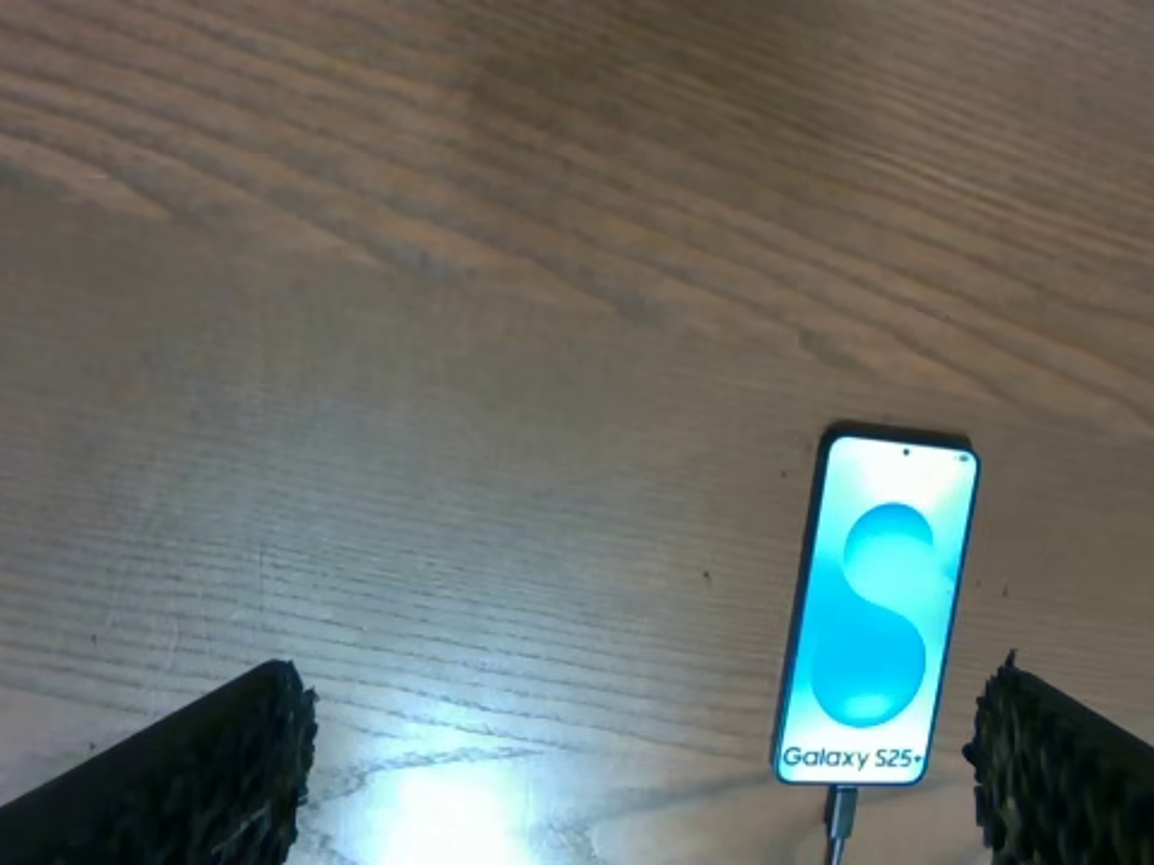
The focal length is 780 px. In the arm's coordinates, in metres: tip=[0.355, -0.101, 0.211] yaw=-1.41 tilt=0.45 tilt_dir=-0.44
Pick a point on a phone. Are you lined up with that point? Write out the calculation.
Phone: at (897, 476)
Spot straight below the gripper: (500, 473)
Gap right in the picture: about 0.166 m
Gap up in the picture: about -0.006 m
Picture right, in the arm's axes = (cos(yaw), sin(yaw)) = (cos(-1.41), sin(-1.41)) = (0.160, -0.987)
Picture up, in the arm's axes = (-sin(yaw), cos(yaw)) = (0.987, 0.160)
Move = gap right * picture right + gap up * picture up = 0.166 * (0.160, -0.987) + (-0.006) * (0.987, 0.160) = (0.021, -0.165) m
Goal = tip + move = (0.355, -0.101) + (0.021, -0.165) = (0.376, -0.266) m
Distance to move = sqrt(0.021^2 + (-0.165)^2) = 0.166 m
Lined up (within 0.02 m)? 0.166 >= 0.02, so no
